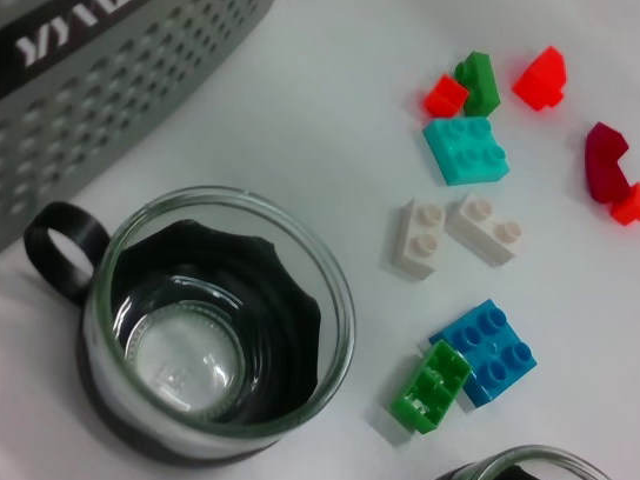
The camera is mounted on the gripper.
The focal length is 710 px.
What is the depth value of point column 62, row 350?
[A] 40 centimeters [B] 7 centimeters [C] 12 centimeters [D] 22 centimeters
Answer:
[D]
What is the depth value of point column 328, row 437?
[A] 16 centimeters [B] 40 centimeters [C] 63 centimeters [D] 25 centimeters
Answer:
[D]
What is the depth value of point column 42, row 285?
[A] 42 centimeters [B] 23 centimeters [C] 13 centimeters [D] 7 centimeters
Answer:
[B]
What is the depth value of point column 527, row 17?
[A] 42 centimeters [B] 21 centimeters
Answer:
[A]
What is the depth value of point column 571, row 48?
[A] 30 centimeters [B] 43 centimeters
Answer:
[B]
